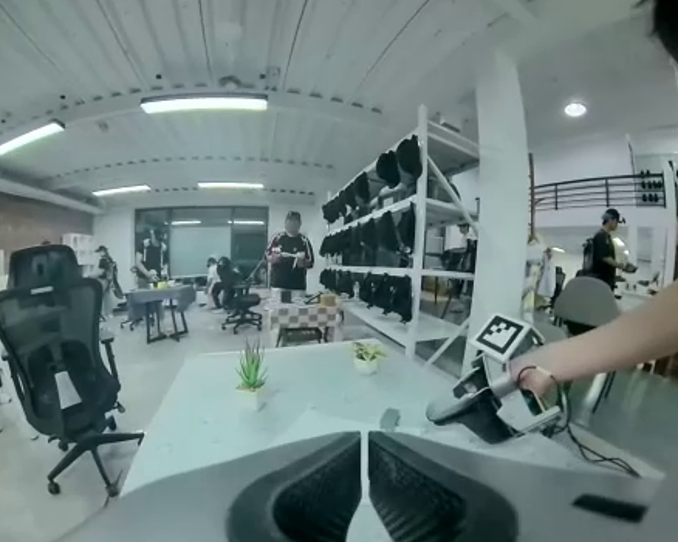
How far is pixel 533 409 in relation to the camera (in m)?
0.186

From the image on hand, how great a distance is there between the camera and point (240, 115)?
2.847 metres

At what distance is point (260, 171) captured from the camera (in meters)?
4.685

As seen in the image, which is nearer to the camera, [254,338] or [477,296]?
[477,296]

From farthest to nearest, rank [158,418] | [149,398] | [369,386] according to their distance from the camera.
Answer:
[149,398], [369,386], [158,418]

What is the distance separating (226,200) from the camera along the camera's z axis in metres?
5.344

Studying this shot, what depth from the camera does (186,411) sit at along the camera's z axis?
14.10 inches

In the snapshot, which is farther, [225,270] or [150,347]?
[225,270]

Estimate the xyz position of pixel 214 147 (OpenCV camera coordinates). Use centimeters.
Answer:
(-208.5, -212.1, 363.6)

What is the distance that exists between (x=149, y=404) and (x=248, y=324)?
2559mm

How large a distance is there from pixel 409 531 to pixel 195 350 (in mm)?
3333

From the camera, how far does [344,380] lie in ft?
1.685

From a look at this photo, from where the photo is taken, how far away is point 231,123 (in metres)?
2.992

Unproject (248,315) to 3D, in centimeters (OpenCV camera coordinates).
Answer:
(-175.4, 80.9, 431.6)

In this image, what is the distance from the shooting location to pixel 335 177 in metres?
4.986

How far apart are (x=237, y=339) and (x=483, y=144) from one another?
3.519 m

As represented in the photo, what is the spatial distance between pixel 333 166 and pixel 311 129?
1.276 m

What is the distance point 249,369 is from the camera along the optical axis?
391 millimetres

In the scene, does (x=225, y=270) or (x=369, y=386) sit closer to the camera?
(x=369, y=386)

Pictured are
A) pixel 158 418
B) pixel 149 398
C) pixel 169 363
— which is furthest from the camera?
pixel 169 363

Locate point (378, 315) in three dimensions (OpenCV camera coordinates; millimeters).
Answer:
(334, 371, 1923)

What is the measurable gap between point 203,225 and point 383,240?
16.953 feet

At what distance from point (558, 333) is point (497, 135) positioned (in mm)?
1292
